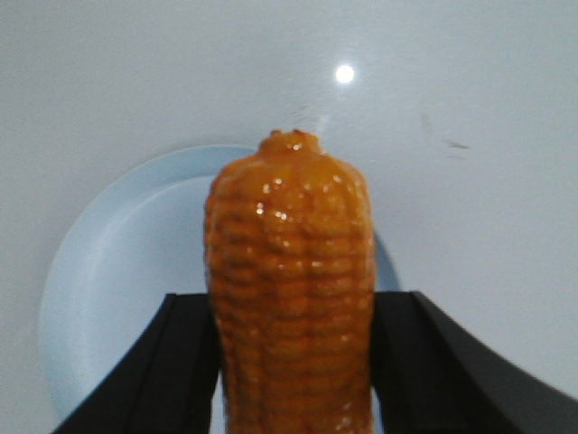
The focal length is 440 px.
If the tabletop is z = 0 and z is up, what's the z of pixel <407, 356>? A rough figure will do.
150 mm
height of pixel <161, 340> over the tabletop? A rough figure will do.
150 mm
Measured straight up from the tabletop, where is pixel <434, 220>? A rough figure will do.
0 mm
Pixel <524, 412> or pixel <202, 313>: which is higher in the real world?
Pixel <524, 412>
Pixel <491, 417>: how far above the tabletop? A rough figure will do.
168 mm
